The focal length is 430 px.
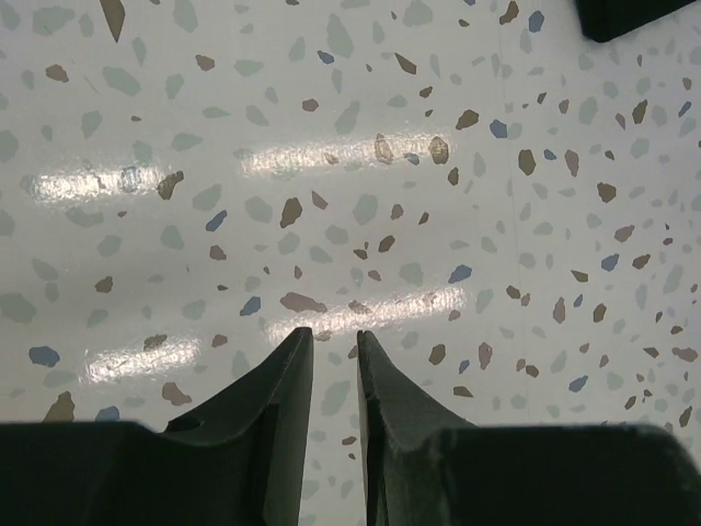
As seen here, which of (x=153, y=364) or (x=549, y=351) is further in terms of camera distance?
(x=549, y=351)

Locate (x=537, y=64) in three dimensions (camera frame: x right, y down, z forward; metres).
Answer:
(0.130, -0.147, 0.307)

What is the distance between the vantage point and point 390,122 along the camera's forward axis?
284 millimetres

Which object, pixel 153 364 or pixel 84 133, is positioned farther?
pixel 153 364

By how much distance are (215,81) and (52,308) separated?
6.42 inches

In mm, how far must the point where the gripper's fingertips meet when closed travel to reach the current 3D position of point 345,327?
145

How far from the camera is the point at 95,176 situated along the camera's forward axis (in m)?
0.243

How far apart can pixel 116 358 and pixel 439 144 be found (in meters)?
0.250

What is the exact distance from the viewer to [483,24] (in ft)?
0.960

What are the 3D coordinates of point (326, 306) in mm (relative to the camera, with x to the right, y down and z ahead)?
(-21, 27, 287)

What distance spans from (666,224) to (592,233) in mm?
77

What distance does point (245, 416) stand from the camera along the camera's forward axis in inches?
3.02

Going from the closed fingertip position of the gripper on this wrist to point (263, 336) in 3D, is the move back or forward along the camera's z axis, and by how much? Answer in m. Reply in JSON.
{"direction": "forward", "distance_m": 0.130}

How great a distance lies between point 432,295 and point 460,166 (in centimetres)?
9.4

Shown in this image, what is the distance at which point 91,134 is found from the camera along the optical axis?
0.786ft

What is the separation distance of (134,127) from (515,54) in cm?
25.8

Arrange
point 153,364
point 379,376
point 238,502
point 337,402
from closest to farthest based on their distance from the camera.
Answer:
point 238,502, point 379,376, point 153,364, point 337,402

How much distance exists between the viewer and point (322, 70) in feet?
0.881

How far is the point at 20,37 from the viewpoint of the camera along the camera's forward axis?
0.226 meters

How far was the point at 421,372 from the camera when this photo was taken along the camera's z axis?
31.1cm

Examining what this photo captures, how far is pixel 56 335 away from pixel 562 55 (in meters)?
0.387

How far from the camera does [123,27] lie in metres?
0.238

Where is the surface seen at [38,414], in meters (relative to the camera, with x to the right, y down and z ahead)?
(-0.188, 0.087, 0.249)

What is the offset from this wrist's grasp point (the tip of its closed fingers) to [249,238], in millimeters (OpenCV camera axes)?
(-60, -42, 121)

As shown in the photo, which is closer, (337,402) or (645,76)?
(337,402)

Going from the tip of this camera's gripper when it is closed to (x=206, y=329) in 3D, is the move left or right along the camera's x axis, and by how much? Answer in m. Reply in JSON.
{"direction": "left", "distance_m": 0.087}

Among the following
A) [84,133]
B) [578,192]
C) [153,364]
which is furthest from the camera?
[578,192]
